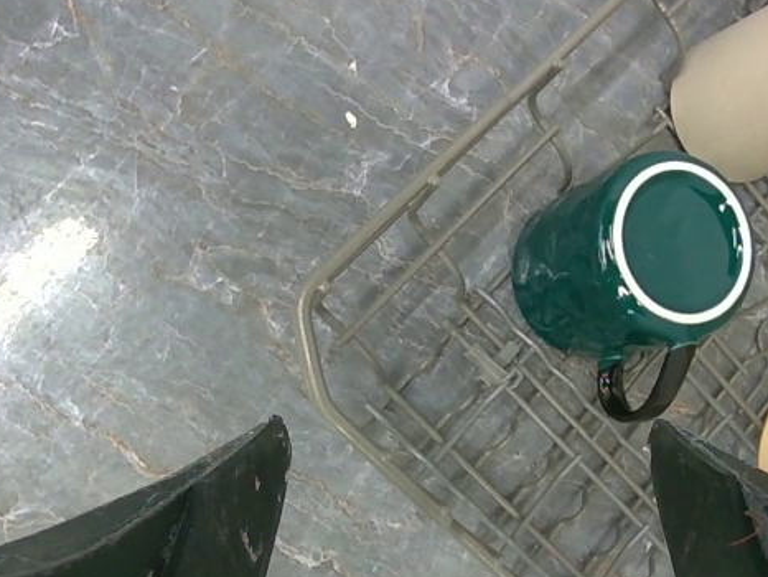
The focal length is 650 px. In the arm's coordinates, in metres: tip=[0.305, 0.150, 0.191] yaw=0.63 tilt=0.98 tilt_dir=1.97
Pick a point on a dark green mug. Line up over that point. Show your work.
Dark green mug: at (635, 264)
Spot straight below the gripper: (355, 417)
Offset right in the picture ≈ 0.098 m
Offset up in the picture ≈ 0.063 m
Picture right, in the arm's axes = (cos(yaw), sin(yaw)) = (cos(0.63), sin(0.63)) = (0.808, 0.589)
Picture up, in the arm's axes = (-sin(yaw), cos(yaw)) = (-0.589, 0.808)
Move = offset right × picture right + offset up × picture up = 0.098 × (0.808, 0.589) + 0.063 × (-0.589, 0.808) = (0.042, 0.109) m
New position = tip + move = (0.305, 0.150) + (0.042, 0.109) = (0.347, 0.259) m
Length of the move = √(0.042² + 0.109²) = 0.117 m
Already lined up (within 0.02 m)? 0.117 ≥ 0.02, so no
